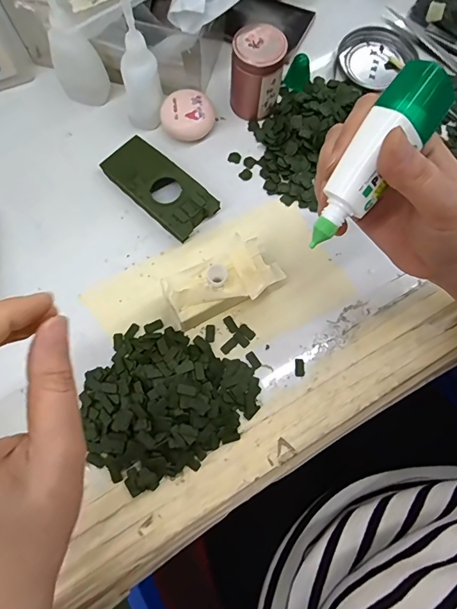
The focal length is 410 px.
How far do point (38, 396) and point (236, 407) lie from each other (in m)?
0.172

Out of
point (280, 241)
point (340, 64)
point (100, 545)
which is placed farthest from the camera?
point (340, 64)

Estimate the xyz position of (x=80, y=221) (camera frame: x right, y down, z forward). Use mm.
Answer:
(-131, -74, 360)

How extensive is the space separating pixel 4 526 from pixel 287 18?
0.482 metres

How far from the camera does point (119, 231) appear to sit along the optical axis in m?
0.354

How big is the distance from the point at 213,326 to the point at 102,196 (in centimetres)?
15.7

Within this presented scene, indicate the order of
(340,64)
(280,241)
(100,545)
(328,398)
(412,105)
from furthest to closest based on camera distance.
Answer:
1. (340,64)
2. (280,241)
3. (328,398)
4. (100,545)
5. (412,105)

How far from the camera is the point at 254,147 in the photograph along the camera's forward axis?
0.379 metres

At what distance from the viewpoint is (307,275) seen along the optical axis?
344 millimetres

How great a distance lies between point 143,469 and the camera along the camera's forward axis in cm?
29.5

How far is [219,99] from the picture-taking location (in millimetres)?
398

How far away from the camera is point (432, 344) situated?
12.98 inches

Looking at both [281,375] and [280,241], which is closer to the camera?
[281,375]

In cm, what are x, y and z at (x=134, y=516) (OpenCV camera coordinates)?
(-6.6, 14.9, 28.6)

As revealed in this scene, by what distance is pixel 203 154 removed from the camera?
0.377 metres

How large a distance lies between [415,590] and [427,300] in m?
0.203

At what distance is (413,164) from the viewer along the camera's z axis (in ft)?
0.635

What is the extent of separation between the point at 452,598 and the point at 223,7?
434 millimetres

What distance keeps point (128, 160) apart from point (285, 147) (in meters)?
0.142

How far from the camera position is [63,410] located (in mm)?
170

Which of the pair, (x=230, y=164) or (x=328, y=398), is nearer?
(x=328, y=398)

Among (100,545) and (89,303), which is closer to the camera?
(100,545)

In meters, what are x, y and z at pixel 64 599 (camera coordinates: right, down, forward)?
(-0.108, 0.194, 0.267)
